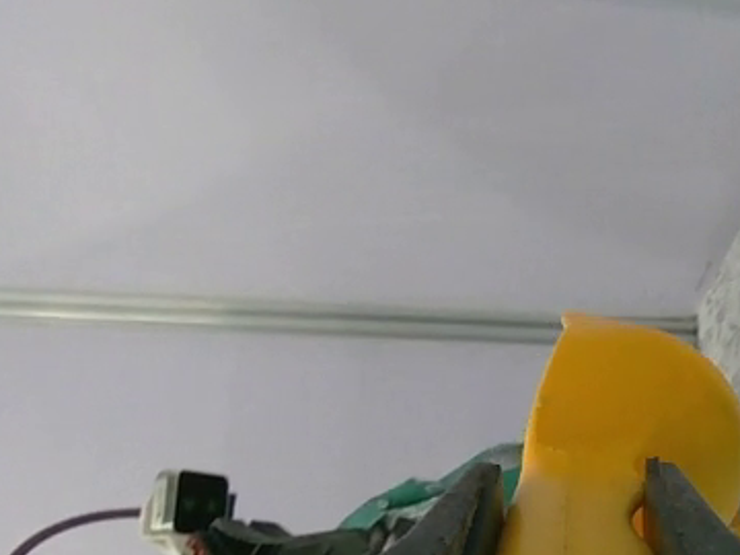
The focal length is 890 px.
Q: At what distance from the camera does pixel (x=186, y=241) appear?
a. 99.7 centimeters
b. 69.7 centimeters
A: a. 99.7 centimeters
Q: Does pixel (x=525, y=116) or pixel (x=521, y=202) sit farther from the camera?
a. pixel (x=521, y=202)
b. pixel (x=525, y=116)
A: a. pixel (x=521, y=202)
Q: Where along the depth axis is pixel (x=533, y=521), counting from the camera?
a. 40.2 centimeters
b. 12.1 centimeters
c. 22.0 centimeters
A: b. 12.1 centimeters
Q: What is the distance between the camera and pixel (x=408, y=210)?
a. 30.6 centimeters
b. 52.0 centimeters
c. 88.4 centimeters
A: c. 88.4 centimeters
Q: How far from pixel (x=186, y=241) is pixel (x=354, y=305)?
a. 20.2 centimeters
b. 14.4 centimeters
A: a. 20.2 centimeters
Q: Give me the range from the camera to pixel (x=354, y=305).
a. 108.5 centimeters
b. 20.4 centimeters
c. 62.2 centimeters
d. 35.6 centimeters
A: a. 108.5 centimeters
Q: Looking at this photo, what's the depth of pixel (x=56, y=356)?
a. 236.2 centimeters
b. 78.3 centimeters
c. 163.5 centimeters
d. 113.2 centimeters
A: d. 113.2 centimeters
